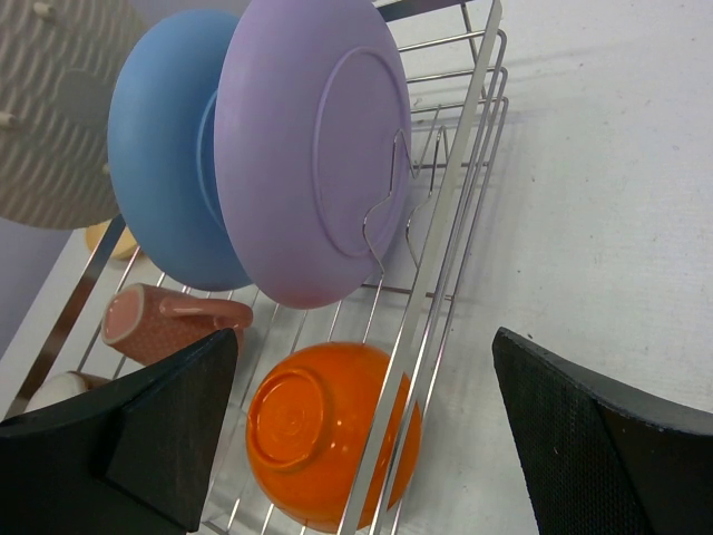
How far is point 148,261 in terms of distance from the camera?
1.749 feet

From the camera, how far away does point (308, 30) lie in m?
0.202

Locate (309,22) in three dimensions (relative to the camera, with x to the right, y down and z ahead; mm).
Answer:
(-26, -118, 203)

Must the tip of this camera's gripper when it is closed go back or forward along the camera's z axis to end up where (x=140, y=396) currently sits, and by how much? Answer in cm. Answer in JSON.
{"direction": "back", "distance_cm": 6.0}

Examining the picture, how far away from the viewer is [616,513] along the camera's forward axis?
76 mm

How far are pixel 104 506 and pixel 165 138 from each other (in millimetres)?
214

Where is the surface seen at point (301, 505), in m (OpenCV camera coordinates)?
(-0.035, 0.125, 0.236)

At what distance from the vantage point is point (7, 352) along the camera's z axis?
24.47 inches

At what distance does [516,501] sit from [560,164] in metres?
0.229

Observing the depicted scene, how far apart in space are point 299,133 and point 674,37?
0.992 feet

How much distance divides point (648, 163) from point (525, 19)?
198mm

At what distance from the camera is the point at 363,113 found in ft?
0.811

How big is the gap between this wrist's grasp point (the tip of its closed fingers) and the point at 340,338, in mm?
201

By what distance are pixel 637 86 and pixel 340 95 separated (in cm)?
23.6

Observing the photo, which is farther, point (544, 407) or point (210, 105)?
point (210, 105)

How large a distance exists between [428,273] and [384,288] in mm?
128

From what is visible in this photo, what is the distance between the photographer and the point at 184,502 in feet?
0.352

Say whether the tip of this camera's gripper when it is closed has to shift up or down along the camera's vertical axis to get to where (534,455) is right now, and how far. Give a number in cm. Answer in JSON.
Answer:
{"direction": "down", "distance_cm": 2.9}

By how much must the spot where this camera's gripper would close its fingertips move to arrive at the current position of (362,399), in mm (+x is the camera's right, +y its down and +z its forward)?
(0, 51, 91)

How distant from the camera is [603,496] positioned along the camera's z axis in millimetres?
80

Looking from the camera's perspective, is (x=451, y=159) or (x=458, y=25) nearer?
(x=451, y=159)

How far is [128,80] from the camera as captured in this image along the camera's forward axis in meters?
0.238

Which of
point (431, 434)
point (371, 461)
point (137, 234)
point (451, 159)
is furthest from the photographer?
point (431, 434)

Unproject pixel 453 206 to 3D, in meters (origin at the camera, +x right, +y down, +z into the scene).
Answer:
(0.070, -0.054, 0.347)

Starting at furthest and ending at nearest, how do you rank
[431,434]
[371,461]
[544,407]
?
[431,434], [371,461], [544,407]

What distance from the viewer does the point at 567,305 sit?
27.7 centimetres
